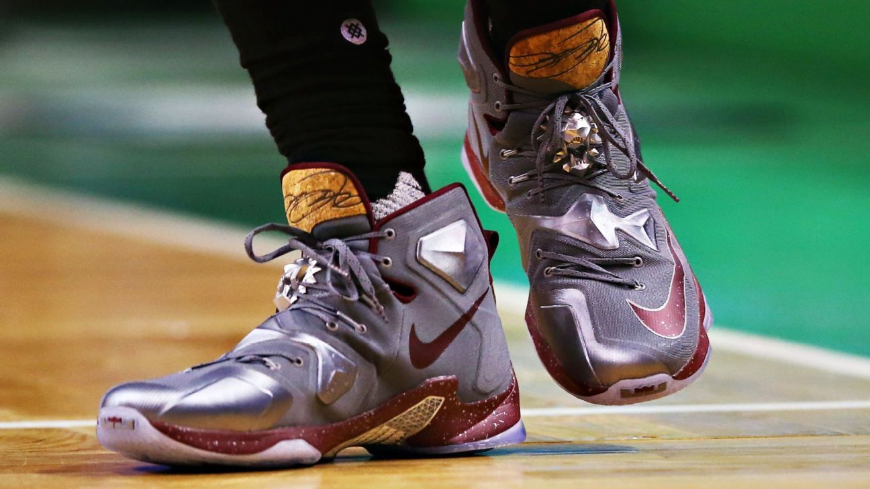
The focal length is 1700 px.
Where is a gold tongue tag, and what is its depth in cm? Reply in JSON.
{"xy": [564, 53], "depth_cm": 123.8}
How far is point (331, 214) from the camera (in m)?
1.102
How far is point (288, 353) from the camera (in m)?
1.069
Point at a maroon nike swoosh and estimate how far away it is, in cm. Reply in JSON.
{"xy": [672, 305], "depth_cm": 125.7}
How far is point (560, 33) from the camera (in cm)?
123.0
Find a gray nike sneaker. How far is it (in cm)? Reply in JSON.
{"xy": [344, 345], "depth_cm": 108.5}
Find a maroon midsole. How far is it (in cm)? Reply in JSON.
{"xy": [344, 430], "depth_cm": 107.9}
